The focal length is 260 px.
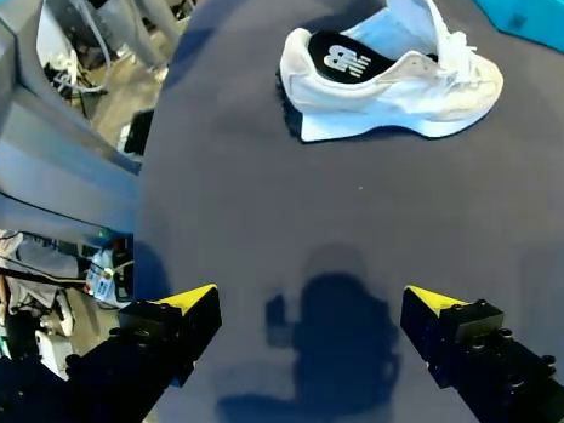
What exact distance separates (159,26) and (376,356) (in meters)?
1.906

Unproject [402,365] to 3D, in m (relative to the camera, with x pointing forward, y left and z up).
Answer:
(0.217, -0.123, -0.170)

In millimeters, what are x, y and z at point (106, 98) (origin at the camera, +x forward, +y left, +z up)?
(1631, 1527, 907)

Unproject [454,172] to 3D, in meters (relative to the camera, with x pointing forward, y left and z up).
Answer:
(0.245, -0.199, 0.044)

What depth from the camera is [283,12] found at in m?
0.362

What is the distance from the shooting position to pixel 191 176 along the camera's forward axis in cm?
31.9

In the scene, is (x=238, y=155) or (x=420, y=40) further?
(x=238, y=155)

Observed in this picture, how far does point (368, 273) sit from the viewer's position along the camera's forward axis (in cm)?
24.8

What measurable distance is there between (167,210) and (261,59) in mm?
257

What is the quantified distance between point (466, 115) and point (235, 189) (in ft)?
0.946

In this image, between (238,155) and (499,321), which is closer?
(499,321)

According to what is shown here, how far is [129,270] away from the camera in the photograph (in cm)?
80.8

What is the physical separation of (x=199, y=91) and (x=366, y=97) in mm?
265

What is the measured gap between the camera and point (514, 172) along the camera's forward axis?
0.223 m

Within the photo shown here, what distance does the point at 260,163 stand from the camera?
0.986ft

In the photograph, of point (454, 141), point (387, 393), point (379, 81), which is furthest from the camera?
point (454, 141)

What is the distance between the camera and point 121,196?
0.612 metres

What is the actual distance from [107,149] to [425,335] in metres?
0.770

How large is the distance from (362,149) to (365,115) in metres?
0.044

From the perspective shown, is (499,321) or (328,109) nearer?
(499,321)

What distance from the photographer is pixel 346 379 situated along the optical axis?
8.96 inches

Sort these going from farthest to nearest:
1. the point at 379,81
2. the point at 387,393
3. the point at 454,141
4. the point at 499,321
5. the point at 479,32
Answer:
the point at 479,32 > the point at 454,141 > the point at 387,393 > the point at 379,81 > the point at 499,321

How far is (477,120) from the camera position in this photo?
0.249m
